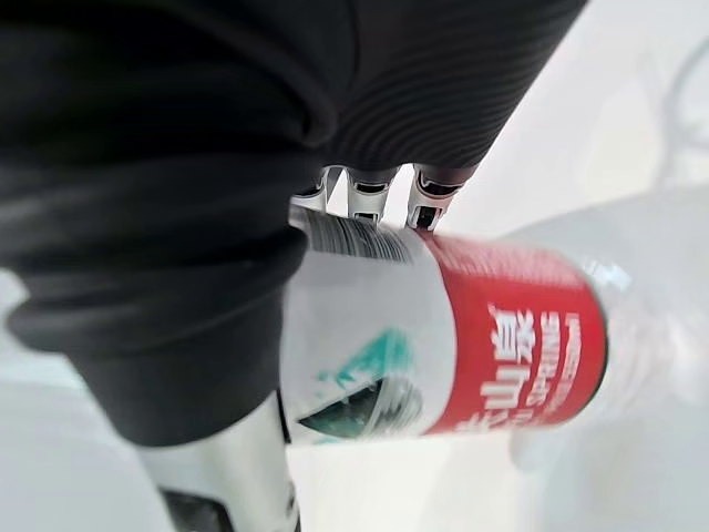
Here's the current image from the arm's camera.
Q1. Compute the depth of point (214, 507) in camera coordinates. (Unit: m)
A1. Depth: 0.072 metres.

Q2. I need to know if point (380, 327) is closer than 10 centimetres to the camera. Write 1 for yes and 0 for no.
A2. 1

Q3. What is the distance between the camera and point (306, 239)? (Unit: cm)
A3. Approximately 6.7 centimetres.

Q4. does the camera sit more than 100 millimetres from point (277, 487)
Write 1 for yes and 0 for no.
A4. 0

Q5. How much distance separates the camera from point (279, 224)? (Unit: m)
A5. That's 0.060 metres.

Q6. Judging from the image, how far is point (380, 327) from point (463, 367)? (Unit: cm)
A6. The distance is about 2.7 centimetres.

